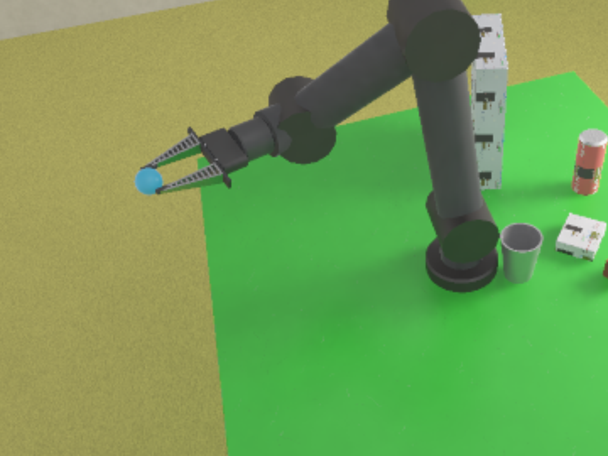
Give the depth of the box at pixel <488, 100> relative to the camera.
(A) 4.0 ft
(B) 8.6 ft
(A)
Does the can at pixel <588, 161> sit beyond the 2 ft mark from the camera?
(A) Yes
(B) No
(A)
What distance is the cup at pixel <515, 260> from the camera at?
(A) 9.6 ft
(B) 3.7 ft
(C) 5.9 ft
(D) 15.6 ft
(B)
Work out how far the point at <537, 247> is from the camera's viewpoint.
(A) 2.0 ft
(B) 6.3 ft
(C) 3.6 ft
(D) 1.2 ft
(C)
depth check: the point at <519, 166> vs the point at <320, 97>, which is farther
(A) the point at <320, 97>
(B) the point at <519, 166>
(B)
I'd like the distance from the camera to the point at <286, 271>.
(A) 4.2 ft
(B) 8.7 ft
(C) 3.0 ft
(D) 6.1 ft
(A)
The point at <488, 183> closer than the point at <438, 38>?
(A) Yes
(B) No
(B)
